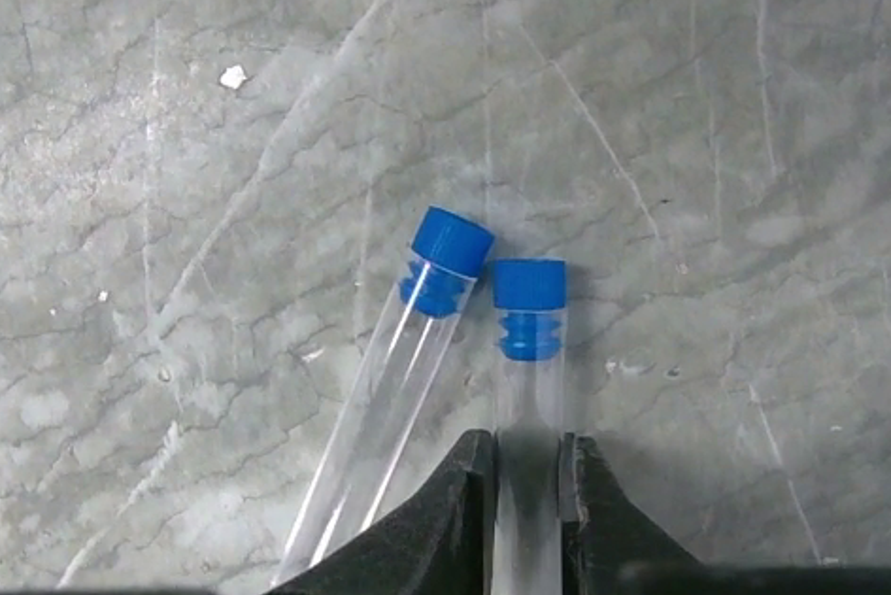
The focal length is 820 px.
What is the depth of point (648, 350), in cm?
15.0
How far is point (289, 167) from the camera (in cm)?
14.8
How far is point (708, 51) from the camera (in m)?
0.142
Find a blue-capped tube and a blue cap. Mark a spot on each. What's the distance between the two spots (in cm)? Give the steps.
Blue-capped tube: at (414, 329), depth ≈ 15.1 cm
Blue cap: at (453, 240), depth ≈ 13.9 cm
Gap across the image ≈ 1.7 cm
Depth gap = 15.1 - 13.9 = 1.2 cm
Straight-line distance = √(gap across the image² + depth gap²) = √(1.7² + 1.2²) = 2.1 cm
